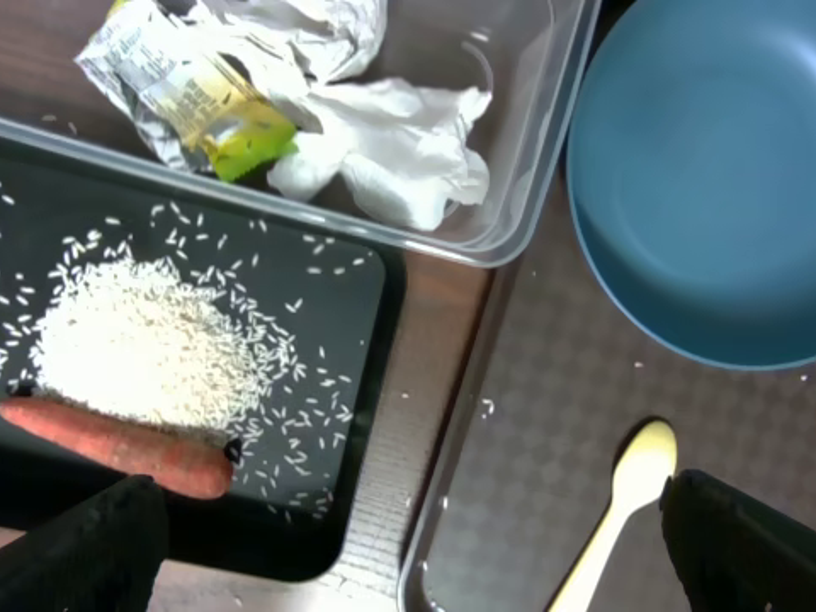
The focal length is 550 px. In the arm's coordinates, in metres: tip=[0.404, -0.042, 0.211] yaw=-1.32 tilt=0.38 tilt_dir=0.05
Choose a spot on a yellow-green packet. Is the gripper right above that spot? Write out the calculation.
Yellow-green packet: pixel (230, 126)
Where the gripper would land: (377, 334)
Gap right in the picture ≈ -0.073 m
Gap up in the picture ≈ 0.105 m
Picture right, in the arm's axes = (cos(yaw), sin(yaw)) = (cos(-1.32), sin(-1.32)) = (0.248, -0.969)
Picture up, in the arm's axes = (-sin(yaw), cos(yaw)) = (0.969, 0.248)
Move = gap right · picture right + gap up · picture up = -0.073 · (0.248, -0.969) + 0.105 · (0.969, 0.248) = (0.084, 0.097) m
New position = tip + move = (0.404, -0.042) + (0.084, 0.097) = (0.488, 0.055) m
Length of the move = √(0.084² + 0.097²) = 0.128 m
Lined up (within 0.02 m)? 0.128 ≥ 0.02, so no
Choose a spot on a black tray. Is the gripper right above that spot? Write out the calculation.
Black tray: pixel (371, 340)
Where the gripper would land: (377, 334)
Gap right in the picture ≈ -0.004 m
Gap up in the picture ≈ -0.003 m
Picture right, in the arm's axes = (cos(yaw), sin(yaw)) = (cos(-1.32), sin(-1.32)) = (0.248, -0.969)
Picture up, in the arm's axes = (-sin(yaw), cos(yaw)) = (0.969, 0.248)
Move = gap right · picture right + gap up · picture up = -0.004 · (0.248, -0.969) + (-0.003) · (0.969, 0.248) = (-0.004, 0.003) m
New position = tip + move = (0.404, -0.042) + (-0.004, 0.003) = (0.400, -0.039) m
Length of the move = √((-0.004)² + 0.003²) = 0.005 m
Lined up (within 0.02 m)? 0.005 < 0.02, so yes
